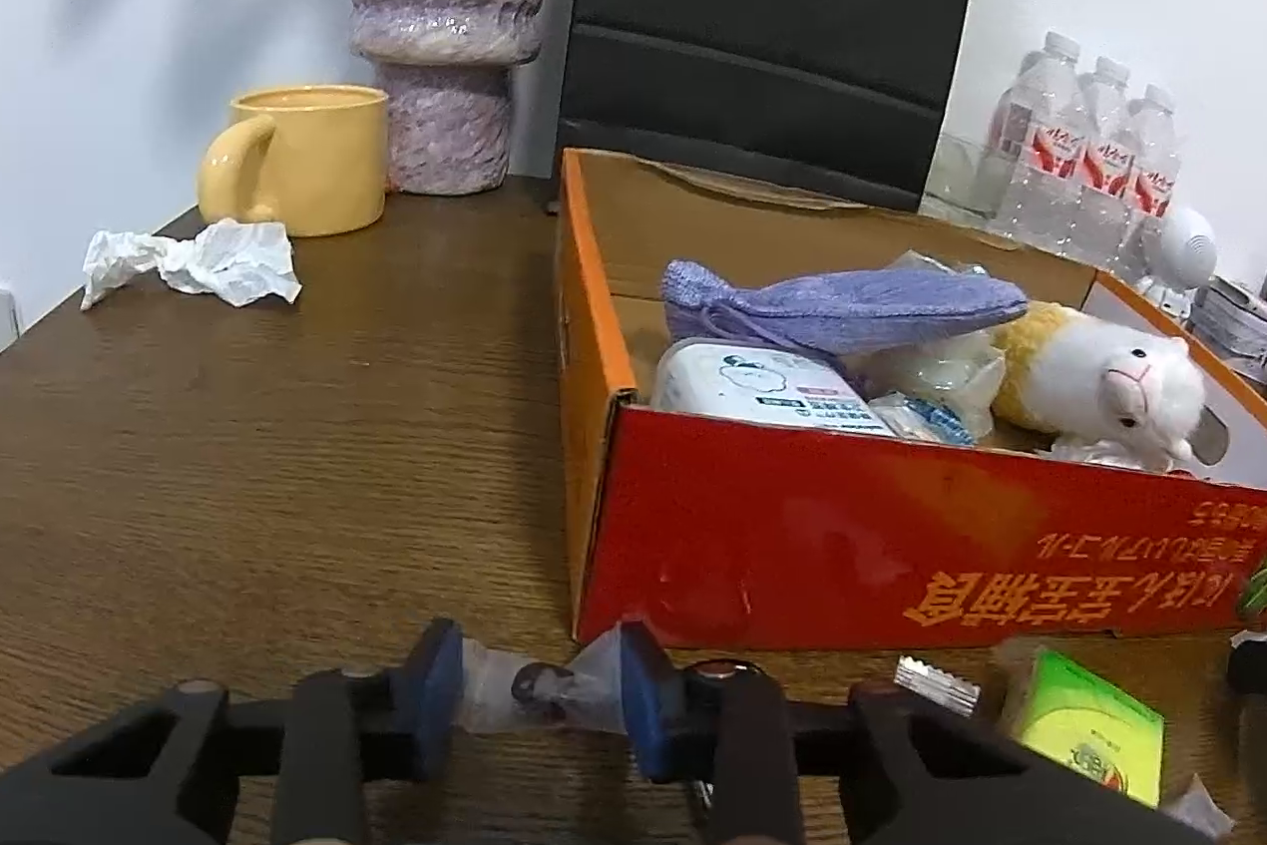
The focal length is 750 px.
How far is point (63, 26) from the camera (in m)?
0.500
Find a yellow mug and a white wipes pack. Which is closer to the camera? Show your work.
Yellow mug: at (304, 160), depth: about 37.0 cm
White wipes pack: at (754, 384), depth: about 21.2 cm
Compare the depths: 21.2 < 37.0
Closer to the camera: white wipes pack
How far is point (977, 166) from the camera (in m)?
0.502
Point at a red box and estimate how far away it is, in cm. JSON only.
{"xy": [844, 559], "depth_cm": 16.2}
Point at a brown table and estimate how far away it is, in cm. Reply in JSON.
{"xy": [165, 489], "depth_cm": 21.4}
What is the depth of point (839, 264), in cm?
35.2
